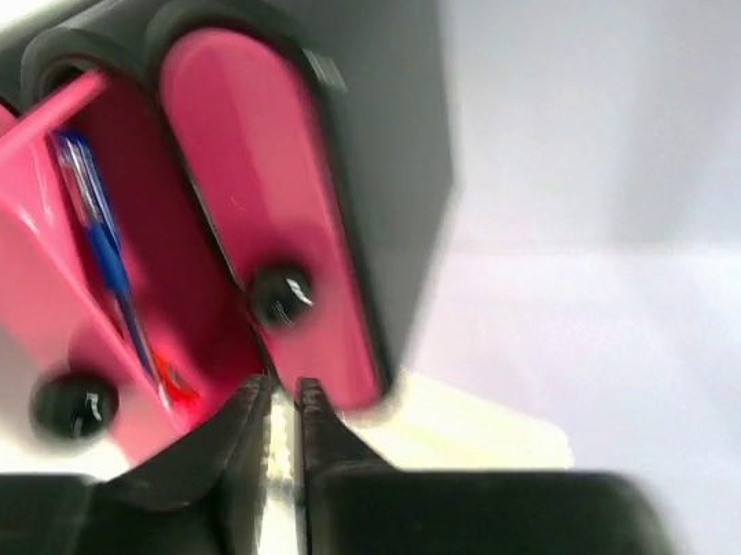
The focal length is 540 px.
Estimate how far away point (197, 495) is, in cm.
6.8
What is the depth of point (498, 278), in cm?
70.5
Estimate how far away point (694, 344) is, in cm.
59.8
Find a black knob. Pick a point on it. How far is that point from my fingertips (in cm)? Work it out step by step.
Where the fingertips would meet: pixel (282, 388), depth ≈ 14.9 cm
Black knob: pixel (74, 404), depth ≈ 18.6 cm
Forward = object depth − fingertip depth = 18.6 − 14.9 = 3.7 cm
Right of the fingertips ≈ -7.3 cm
Down from the fingertips ≈ 1.0 cm
Straight-line distance = √(forward² + right² + down²) = √(3.7² + (-7.3)² + 1.0²) = 8.2 cm
